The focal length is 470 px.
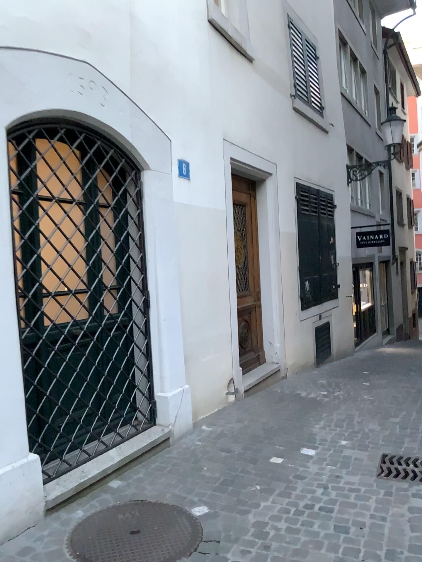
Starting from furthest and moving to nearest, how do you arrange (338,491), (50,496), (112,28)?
(112,28), (338,491), (50,496)

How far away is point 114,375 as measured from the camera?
3.60m

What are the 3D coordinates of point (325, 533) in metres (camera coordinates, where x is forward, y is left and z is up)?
(2.50, -0.61, -1.38)

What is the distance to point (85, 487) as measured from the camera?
118 inches

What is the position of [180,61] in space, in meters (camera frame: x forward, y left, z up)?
(4.26, 0.27, 1.93)

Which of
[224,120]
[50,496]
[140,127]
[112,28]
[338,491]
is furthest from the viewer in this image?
[224,120]

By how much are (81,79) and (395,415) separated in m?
4.01

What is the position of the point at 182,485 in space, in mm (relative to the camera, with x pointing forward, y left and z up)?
(3137, 184, -1404)

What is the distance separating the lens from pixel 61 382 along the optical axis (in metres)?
3.25

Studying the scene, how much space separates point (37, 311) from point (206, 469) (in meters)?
1.63

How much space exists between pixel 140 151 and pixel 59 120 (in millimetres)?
727

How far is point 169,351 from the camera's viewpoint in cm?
408

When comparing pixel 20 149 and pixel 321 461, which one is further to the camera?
pixel 321 461

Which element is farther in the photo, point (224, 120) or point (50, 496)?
point (224, 120)

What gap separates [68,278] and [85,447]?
1.21 m

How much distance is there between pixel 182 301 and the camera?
4.35 metres

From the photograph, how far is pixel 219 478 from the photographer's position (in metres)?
3.23

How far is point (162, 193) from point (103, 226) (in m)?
0.72

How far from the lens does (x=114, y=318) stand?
141 inches

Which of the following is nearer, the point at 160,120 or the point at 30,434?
the point at 30,434

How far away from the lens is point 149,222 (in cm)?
384

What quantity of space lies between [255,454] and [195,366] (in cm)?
118

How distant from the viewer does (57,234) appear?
10.4ft
